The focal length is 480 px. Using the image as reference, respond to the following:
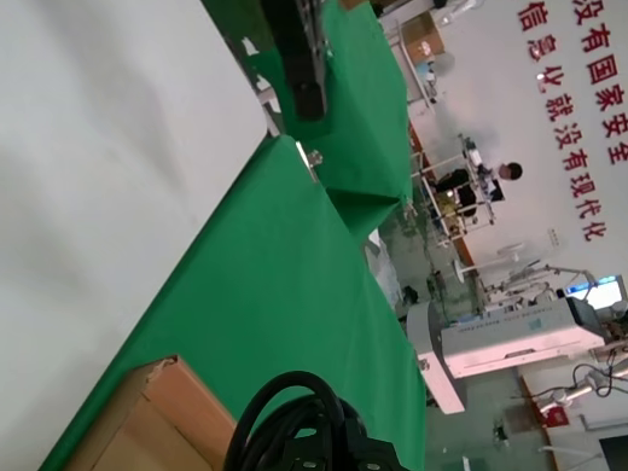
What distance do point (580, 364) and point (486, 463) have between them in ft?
5.250

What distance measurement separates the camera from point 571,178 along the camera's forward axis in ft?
18.750

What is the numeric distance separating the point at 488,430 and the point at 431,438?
1.779 meters

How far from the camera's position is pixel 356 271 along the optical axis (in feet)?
2.810

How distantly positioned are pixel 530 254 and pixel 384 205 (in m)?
5.367

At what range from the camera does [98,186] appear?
38.8 centimetres

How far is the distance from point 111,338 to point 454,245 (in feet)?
20.360

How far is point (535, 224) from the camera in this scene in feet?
19.475

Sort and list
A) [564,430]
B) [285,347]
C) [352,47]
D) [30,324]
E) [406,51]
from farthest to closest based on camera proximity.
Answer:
[564,430]
[406,51]
[352,47]
[285,347]
[30,324]

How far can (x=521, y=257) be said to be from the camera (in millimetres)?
6120

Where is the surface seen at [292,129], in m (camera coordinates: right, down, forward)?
(-0.058, -0.288, 1.309)

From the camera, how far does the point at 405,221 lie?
15.698ft

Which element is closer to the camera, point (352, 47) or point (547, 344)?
point (352, 47)

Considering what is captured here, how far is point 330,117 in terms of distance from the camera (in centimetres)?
126.5

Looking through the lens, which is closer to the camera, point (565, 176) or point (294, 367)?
point (294, 367)

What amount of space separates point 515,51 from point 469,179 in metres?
1.494

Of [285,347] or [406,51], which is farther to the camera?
[406,51]

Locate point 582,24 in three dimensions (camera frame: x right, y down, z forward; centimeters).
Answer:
(289.8, -227.1, 517.0)

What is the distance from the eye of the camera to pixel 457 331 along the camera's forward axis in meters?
3.109

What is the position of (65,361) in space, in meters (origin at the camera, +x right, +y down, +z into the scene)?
(-0.165, 0.084, 0.308)

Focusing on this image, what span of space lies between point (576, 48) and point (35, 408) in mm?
6244

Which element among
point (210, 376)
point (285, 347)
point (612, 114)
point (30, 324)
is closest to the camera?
point (30, 324)

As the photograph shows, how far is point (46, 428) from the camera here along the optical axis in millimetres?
281
